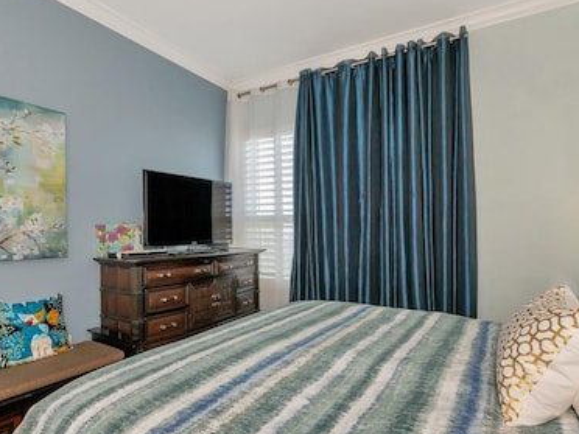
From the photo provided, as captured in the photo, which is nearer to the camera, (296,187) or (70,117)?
(70,117)

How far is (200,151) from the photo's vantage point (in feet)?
11.9

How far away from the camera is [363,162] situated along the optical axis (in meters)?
3.31

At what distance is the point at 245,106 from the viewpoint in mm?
3994

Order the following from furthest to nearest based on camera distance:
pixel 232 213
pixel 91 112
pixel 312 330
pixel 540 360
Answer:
pixel 232 213, pixel 91 112, pixel 312 330, pixel 540 360

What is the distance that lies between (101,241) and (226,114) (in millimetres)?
2046

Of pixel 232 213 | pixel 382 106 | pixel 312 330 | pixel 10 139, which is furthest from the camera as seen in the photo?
pixel 232 213

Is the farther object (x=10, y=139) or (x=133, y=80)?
(x=133, y=80)

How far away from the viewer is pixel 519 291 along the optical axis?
284cm

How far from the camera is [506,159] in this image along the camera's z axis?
292cm

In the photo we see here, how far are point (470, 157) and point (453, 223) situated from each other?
509 mm

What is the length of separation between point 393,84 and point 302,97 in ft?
2.67

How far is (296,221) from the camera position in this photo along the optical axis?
3.55 meters

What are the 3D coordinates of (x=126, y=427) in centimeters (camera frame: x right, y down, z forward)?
(-40, 51, 84)

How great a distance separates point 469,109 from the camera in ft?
9.87

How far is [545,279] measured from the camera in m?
2.76

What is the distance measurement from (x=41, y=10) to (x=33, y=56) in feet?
1.05

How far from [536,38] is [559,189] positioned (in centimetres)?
109

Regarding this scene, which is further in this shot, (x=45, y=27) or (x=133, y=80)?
(x=133, y=80)

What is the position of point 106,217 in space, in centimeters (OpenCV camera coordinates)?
(-139, 1, 266)

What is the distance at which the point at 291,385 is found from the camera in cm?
110

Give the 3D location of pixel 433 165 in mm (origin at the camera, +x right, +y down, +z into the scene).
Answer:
(1124, -396, 3083)

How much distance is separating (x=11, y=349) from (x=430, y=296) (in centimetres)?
289
